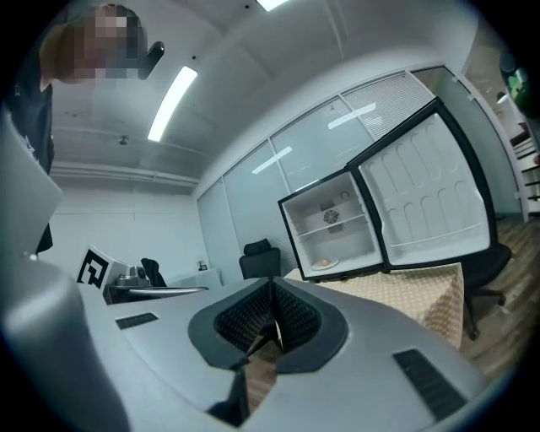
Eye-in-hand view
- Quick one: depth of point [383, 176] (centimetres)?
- 34.5 centimetres
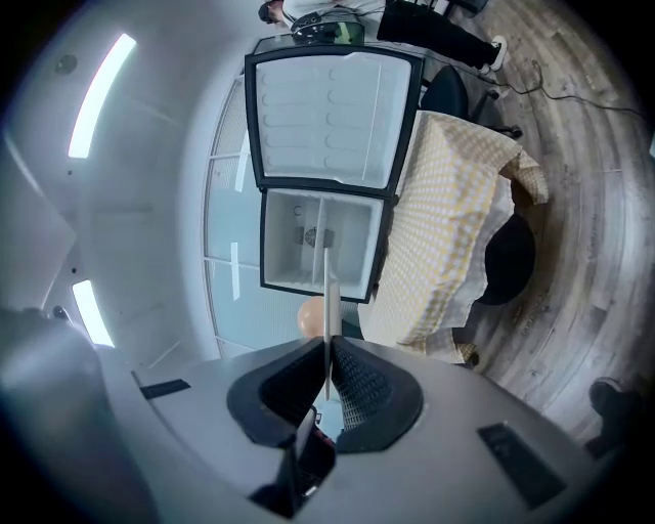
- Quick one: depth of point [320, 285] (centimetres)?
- 65.0 centimetres
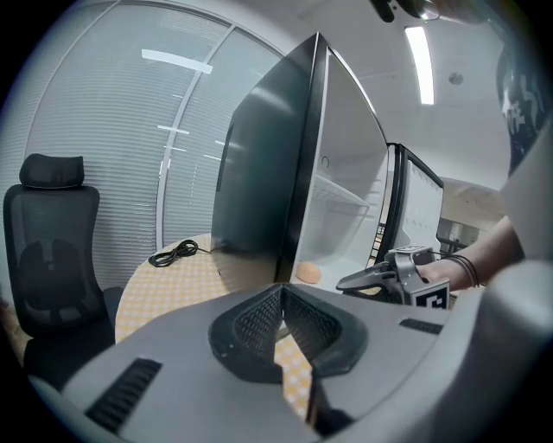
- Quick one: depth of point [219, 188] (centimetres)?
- 31.7 centimetres
